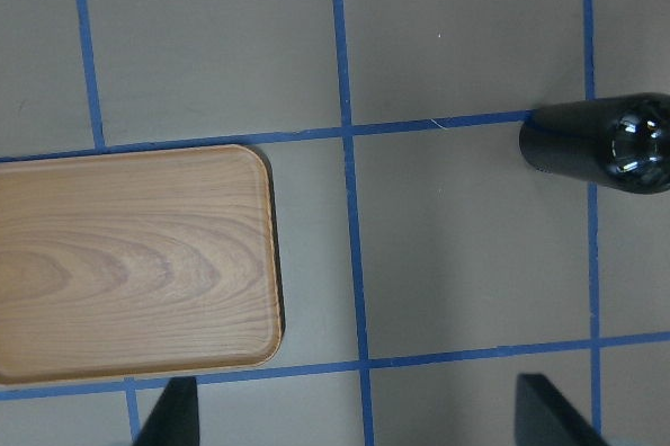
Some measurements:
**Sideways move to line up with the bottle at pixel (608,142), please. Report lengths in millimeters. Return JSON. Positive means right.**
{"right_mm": 196}

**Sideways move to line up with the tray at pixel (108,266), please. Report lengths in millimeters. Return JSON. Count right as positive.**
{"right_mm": -220}

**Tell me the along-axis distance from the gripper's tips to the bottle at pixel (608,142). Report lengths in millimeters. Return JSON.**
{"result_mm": 222}

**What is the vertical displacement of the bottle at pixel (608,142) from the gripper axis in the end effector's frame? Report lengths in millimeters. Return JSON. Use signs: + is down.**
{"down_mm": -75}

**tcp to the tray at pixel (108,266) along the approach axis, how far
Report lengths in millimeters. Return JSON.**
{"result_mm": 358}

